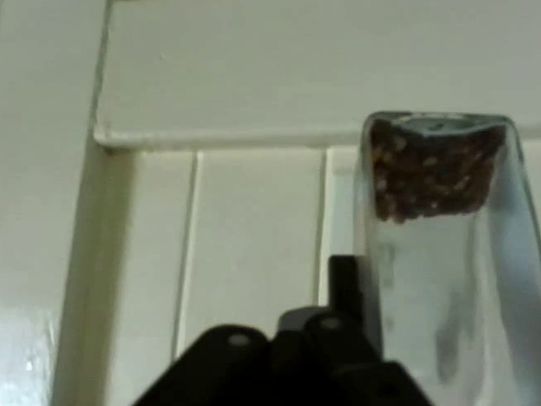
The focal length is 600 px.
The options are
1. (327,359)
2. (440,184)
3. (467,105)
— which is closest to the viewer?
(327,359)

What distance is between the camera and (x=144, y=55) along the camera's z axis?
0.389 m

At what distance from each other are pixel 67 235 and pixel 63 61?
4.61 inches

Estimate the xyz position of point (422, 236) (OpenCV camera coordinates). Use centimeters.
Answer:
(3.7, 0.8, 14.6)

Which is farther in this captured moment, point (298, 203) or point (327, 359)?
point (298, 203)

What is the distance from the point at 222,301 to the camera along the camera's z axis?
346 millimetres

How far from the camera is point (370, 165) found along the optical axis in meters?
0.155

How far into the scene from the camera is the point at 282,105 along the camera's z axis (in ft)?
1.148

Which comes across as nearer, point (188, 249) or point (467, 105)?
point (467, 105)

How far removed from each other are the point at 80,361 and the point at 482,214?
0.924ft

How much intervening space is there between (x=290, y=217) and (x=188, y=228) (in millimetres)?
63

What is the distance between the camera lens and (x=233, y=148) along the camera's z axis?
36.6 centimetres

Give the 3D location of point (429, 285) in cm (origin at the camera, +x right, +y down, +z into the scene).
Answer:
(3.8, 2.0, 14.1)

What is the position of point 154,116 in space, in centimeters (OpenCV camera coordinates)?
(-6.9, -5.2, 37.5)

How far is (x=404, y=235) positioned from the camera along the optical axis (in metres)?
0.146

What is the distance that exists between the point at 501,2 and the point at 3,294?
0.329 m

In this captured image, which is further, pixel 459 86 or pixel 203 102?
pixel 203 102

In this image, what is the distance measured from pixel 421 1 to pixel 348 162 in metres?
0.100

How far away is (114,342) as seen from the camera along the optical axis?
359mm

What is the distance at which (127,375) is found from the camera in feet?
1.151

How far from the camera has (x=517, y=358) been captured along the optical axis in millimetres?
129

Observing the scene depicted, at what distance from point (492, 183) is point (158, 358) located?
25.0cm

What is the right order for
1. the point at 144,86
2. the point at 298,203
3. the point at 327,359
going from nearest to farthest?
the point at 327,359 → the point at 298,203 → the point at 144,86
